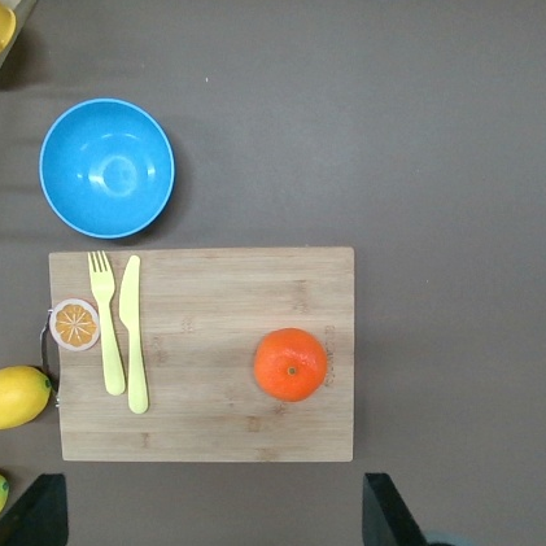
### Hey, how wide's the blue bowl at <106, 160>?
5.1 inches

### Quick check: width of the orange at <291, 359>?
2.8 inches

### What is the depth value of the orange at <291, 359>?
19.3 inches

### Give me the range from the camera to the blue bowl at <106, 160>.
20.7 inches

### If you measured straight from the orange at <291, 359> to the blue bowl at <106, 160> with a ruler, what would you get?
11.1 inches

